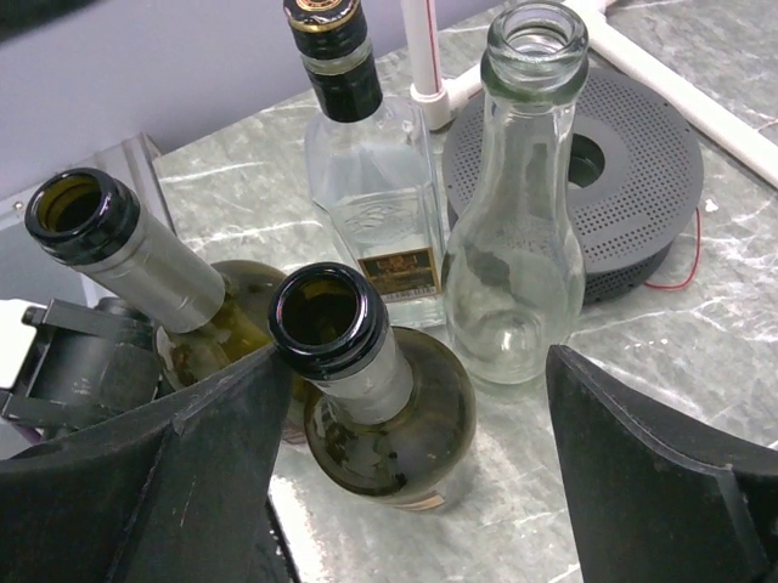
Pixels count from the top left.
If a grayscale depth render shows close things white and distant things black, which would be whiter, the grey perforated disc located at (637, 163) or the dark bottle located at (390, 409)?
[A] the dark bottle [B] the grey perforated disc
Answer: [A] the dark bottle
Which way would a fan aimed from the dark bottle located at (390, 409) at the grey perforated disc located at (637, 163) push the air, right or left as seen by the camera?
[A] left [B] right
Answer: [B] right
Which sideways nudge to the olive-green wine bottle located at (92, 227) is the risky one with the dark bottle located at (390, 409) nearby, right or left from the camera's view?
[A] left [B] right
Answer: [B] right
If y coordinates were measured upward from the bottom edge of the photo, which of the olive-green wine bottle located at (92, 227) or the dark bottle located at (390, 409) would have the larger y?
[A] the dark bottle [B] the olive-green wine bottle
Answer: [B] the olive-green wine bottle
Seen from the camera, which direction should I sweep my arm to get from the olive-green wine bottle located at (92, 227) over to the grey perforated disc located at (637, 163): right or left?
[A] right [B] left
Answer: [A] right
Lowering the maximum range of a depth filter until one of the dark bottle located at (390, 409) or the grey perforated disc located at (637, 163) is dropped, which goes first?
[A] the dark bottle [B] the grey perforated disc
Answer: [B] the grey perforated disc
